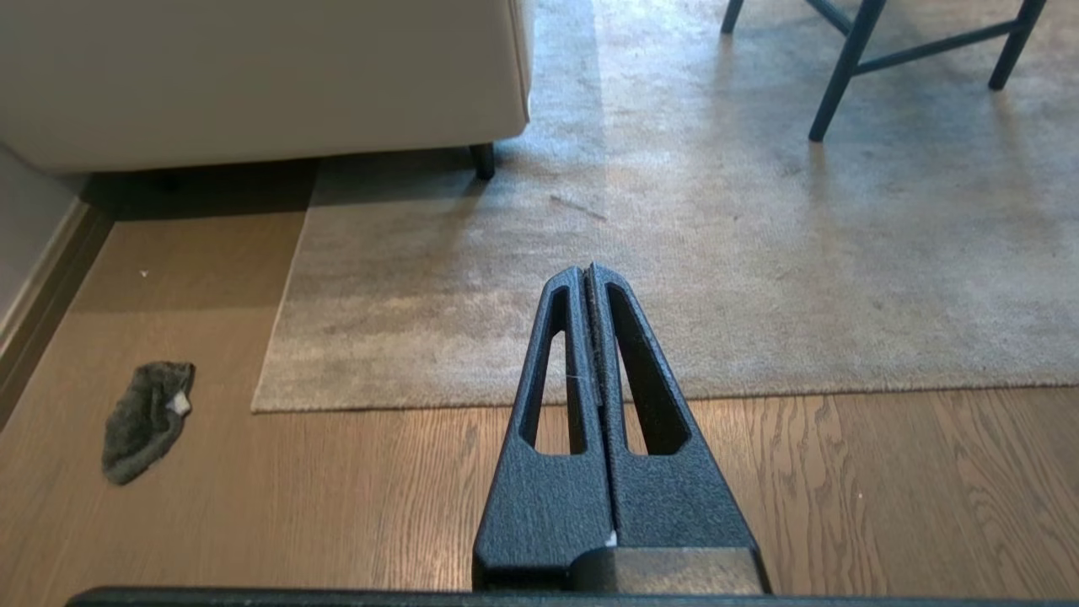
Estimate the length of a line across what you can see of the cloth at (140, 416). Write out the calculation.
Physical size ≈ 10.8 cm
Opposite edges: (115, 403), (178, 437)
Size in pixels = √((178 - 115)² + (437 - 403)²) = 72 px
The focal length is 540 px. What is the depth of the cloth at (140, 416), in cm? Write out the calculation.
Distance = focal length × physical size / size in pixels = 540 × 10.8 / 72 = 81.0 cm
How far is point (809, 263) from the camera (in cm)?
86.5
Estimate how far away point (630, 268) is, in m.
0.863
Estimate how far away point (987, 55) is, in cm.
107.8
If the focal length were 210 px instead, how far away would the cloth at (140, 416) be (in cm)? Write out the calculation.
Distance = focal length × physical size / size in pixels = 210 × 10.8 / 72 = 31.5 cm
